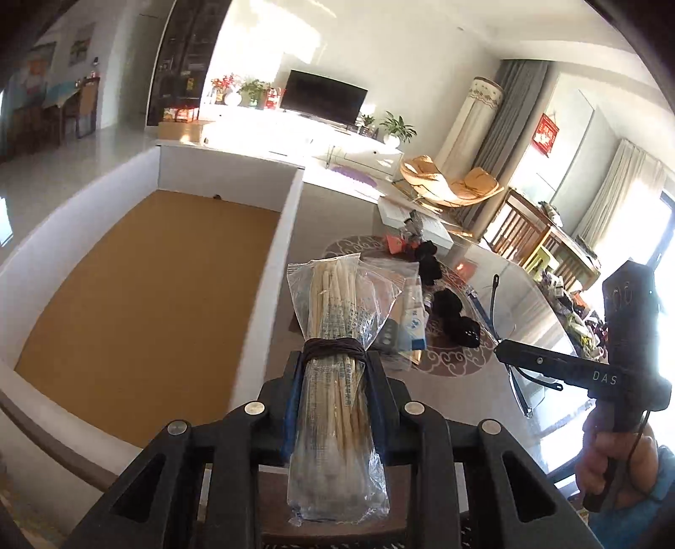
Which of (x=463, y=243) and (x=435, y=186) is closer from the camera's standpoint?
(x=463, y=243)

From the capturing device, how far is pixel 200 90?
204.9 centimetres

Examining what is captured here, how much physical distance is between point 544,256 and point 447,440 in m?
2.582

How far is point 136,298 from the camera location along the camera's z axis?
0.847 feet

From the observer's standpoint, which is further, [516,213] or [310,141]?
[310,141]

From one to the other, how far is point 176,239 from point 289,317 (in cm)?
22.8

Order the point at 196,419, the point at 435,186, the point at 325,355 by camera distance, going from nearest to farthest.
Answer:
the point at 325,355
the point at 196,419
the point at 435,186

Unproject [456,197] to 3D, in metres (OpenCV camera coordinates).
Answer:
(1.105, -0.837, 1.981)

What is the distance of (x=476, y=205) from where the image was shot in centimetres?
233.1

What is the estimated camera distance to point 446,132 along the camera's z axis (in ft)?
7.962

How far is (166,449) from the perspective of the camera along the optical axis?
0.055 m

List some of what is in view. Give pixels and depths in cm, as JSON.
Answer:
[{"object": "bag", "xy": [333, 312], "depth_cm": 12.4}, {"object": "box floor", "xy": [147, 304], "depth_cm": 26.0}]

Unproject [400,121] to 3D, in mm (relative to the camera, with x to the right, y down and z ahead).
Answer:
(784, -1938, 2402)

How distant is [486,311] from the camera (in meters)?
0.496

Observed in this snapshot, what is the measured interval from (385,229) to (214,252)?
0.403 m

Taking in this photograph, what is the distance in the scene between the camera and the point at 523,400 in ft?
1.111

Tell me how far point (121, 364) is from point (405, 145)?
10.491ft

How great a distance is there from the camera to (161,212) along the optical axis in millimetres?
387
